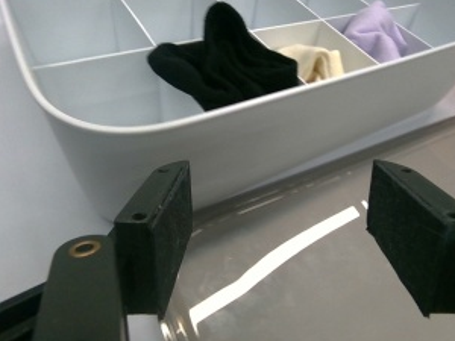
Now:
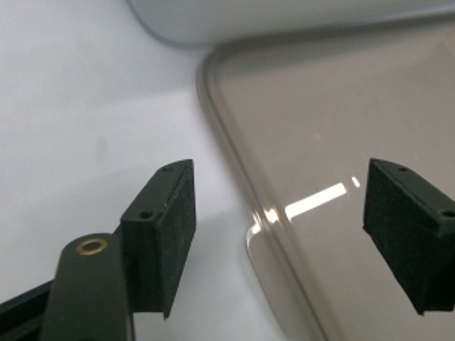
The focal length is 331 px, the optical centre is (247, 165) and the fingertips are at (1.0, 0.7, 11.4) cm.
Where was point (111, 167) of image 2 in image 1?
out of view
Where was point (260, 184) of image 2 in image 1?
out of view
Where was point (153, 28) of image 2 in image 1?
[102, 212]
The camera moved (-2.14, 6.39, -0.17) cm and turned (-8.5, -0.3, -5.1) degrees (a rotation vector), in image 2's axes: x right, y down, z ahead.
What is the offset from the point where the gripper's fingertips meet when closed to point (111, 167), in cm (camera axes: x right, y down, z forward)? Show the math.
Match in image 1: out of view, so can't triangulate
Depth ≈ 13.4 cm
Right of the camera = (x - centre x) * depth / focal length = (111 - 247) * 13.4 / 331 = -5.5 cm
Down from the camera = (y - centre y) * depth / focal length = (167 - 165) * 13.4 / 331 = 0.1 cm
Offset = (right, down, depth) - fingertips = (-5.5, 0.1, 13.4) - (1.0, 0.7, 11.4) = (-6.5, -0.6, 2.0) cm
Would closing now pinch that exact spot? no
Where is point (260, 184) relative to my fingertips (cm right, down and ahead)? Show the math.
Match in image 1: out of view, so can't triangulate
Depth ≈ 14.4 cm
Right of the camera = (x - centre x) * depth / focal length = (260 - 247) * 14.4 / 331 = 0.6 cm
Down from the camera = (y - centre y) * depth / focal length = (184 - 165) * 14.4 / 331 = 0.8 cm
Offset = (right, down, depth) - fingertips = (0.6, 0.8, 14.4) - (1.0, 0.7, 11.4) = (-0.4, 0.1, 3.0) cm
Would closing now pinch that exact spot? no
